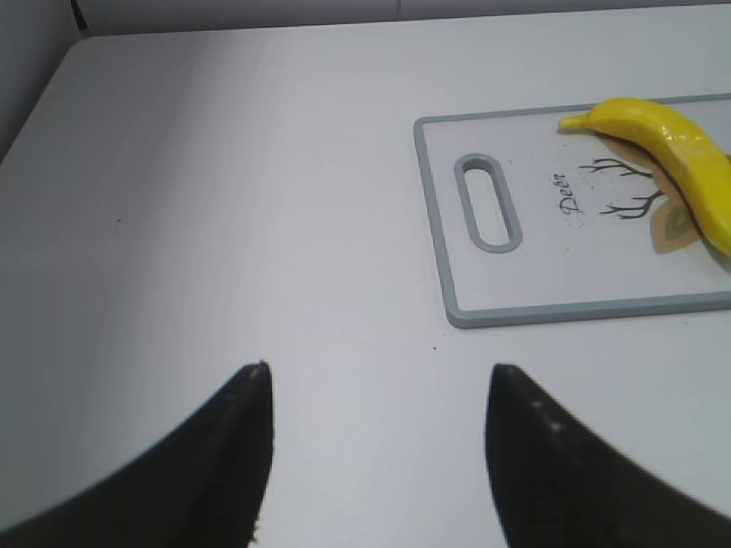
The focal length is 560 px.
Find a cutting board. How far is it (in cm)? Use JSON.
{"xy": [457, 240], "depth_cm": 43.4}
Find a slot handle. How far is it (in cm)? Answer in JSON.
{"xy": [488, 202], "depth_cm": 46.1}
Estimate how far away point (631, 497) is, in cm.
7.1
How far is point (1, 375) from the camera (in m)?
0.382
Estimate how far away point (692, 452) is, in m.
0.330
